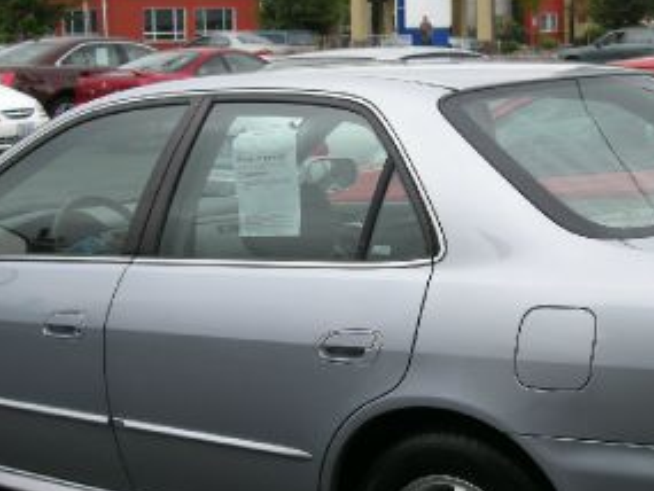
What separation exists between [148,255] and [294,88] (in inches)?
25.1

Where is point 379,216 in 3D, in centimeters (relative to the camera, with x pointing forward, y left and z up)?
(416, -14, 7)

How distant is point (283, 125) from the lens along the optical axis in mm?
4504

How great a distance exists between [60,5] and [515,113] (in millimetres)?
72165

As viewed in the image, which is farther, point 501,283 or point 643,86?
point 643,86

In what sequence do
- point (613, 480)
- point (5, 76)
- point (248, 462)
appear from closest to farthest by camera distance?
1. point (613, 480)
2. point (248, 462)
3. point (5, 76)

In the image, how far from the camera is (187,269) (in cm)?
451

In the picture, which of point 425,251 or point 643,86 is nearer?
point 425,251

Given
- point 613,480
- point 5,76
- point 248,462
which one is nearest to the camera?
point 613,480

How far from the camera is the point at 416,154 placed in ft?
13.5

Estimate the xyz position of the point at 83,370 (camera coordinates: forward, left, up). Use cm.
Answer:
(469, 69, -36)

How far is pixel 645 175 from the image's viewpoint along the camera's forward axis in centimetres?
424

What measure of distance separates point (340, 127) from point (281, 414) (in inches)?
31.1

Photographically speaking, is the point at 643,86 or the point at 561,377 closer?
the point at 561,377

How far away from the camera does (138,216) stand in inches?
186

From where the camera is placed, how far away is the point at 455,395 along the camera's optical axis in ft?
12.4

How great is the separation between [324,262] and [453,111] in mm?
515

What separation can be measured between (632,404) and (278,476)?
1.09 meters

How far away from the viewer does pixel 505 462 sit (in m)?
3.72

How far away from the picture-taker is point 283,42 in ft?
190

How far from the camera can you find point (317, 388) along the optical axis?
408 centimetres

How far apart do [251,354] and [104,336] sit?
1.91ft

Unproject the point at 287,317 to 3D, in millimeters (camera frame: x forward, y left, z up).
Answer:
(4170, 99, -185)
